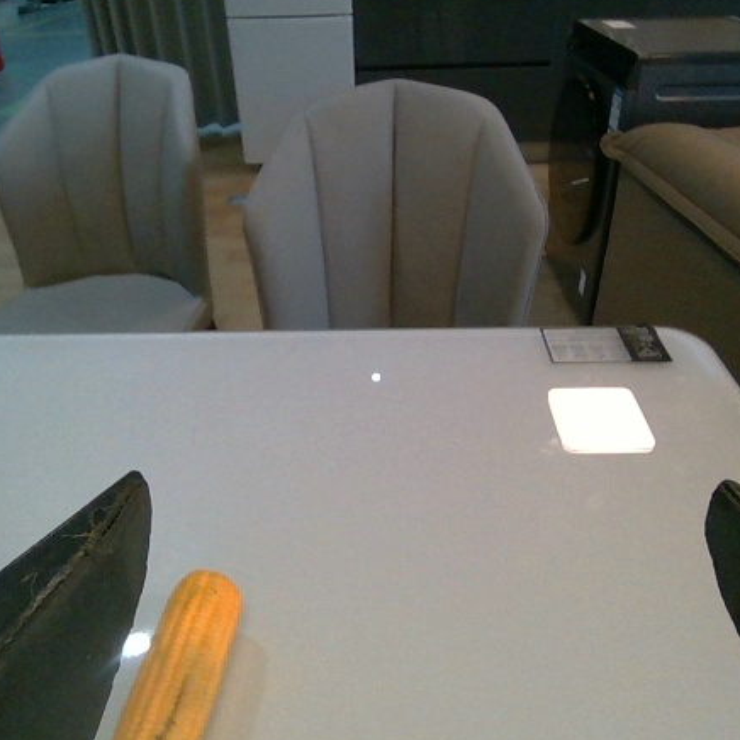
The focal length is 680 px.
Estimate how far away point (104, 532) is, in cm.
8.4
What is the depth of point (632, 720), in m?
0.426
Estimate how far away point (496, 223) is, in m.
1.066
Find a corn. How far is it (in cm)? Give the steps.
Pixel: (177, 664)
Edges: (147, 653), (222, 681)
Apparent span = √((222 - 147)² + (681 - 653)²) = 80 px
True span ≈ 4.8 cm
Distance = focal length · true span / apparent span = 680 · 4.8 / 80 = 40.8 cm
